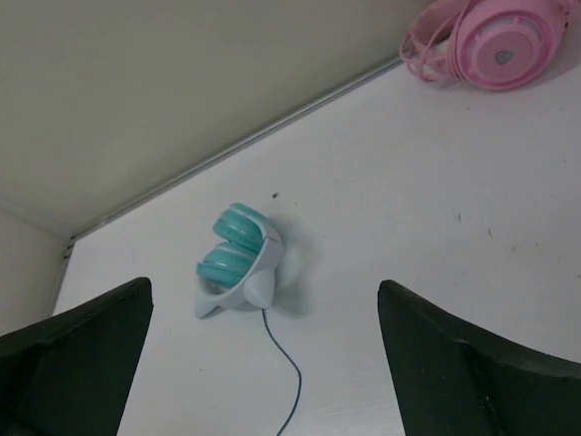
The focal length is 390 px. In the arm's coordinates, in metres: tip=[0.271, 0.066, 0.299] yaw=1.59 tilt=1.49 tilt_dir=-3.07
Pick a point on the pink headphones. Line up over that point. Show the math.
Pink headphones: pixel (504, 40)
Going straight down, the gripper lands at: (456, 412)
Error right in the picture ≈ 0.153 m
Error up in the picture ≈ 0.340 m
Picture right, in the arm's axes = (cos(yaw), sin(yaw)) = (cos(1.59), sin(1.59)) = (-0.019, 1.000)
Picture up, in the arm's axes = (-sin(yaw), cos(yaw)) = (-1.000, -0.019)
Move = error right × picture right + error up × picture up = 0.153 × (-0.019, 1.000) + 0.340 × (-1.000, -0.019) = (-0.343, 0.147) m
New position = tip + move = (0.271, 0.066) + (-0.343, 0.147) = (-0.072, 0.213) m
Distance to move = √((-0.343)² + 0.147²) = 0.373 m
Lined up before moving (within 0.02 m)? 0.373 ≥ 0.02, so no
